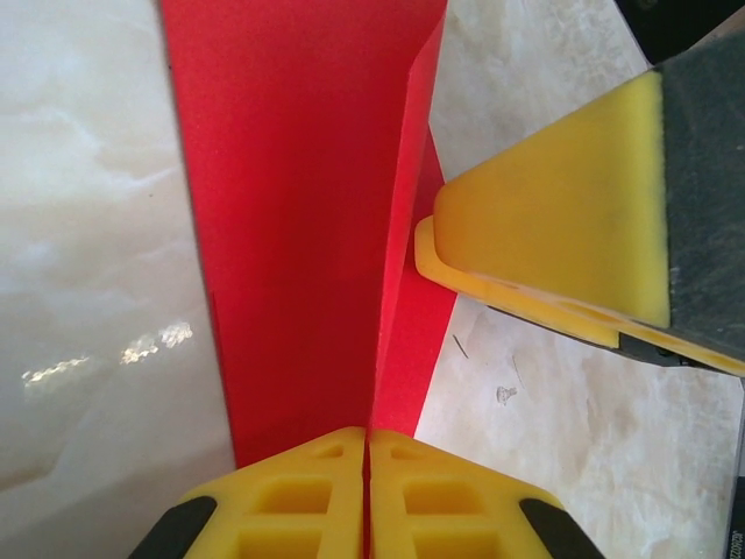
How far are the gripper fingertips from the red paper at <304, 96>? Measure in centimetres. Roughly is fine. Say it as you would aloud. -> nine centimetres
